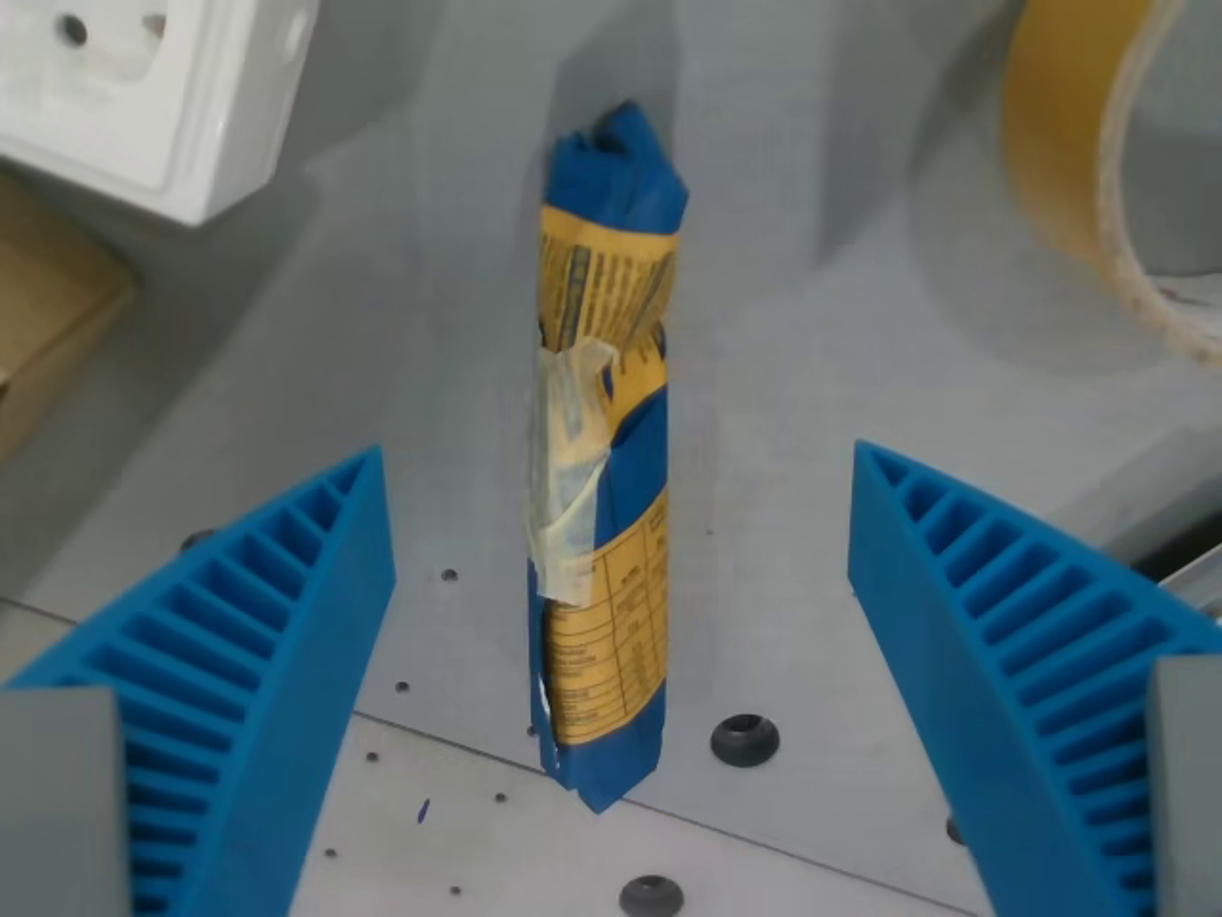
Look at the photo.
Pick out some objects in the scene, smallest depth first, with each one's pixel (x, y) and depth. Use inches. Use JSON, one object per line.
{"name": "white power socket", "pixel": [176, 109], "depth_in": 7.3}
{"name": "yellow tape roll", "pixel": [1077, 69], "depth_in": 7.8}
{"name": "blue yellow folded wrapper", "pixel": [613, 209], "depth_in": 8.1}
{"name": "brown cardboard box", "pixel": [60, 291], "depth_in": 8.5}

